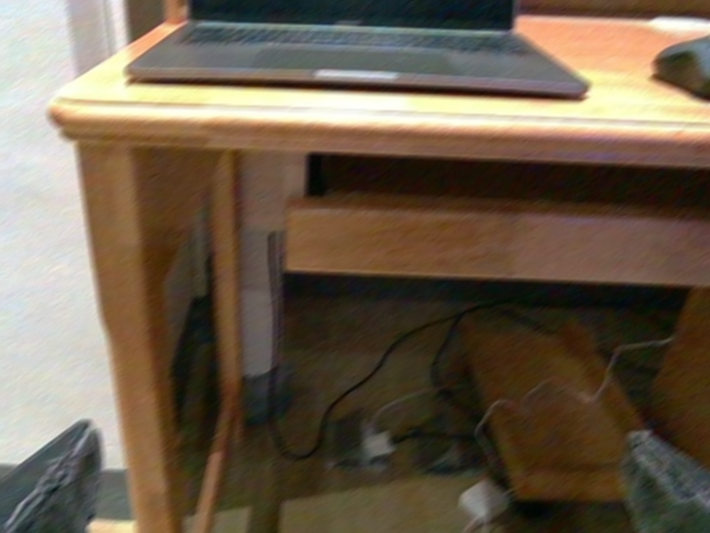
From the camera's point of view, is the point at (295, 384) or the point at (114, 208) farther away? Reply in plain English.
As for the point at (114, 208) and the point at (295, 384), the farther away is the point at (295, 384).
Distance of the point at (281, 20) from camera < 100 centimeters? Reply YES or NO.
YES
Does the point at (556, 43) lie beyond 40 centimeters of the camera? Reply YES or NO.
YES
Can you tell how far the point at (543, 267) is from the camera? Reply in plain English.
In this image, the depth of the point at (543, 267) is roughly 43.3 centimeters.
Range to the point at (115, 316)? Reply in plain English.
The depth of the point at (115, 316) is 45.1 centimeters.
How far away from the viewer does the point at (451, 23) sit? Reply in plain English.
From the viewpoint of this photo, the point at (451, 23) is 60.0 centimeters away.
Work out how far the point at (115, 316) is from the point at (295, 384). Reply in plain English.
The estimated distance from the point at (295, 384) to the point at (115, 316) is 86.9 centimeters.
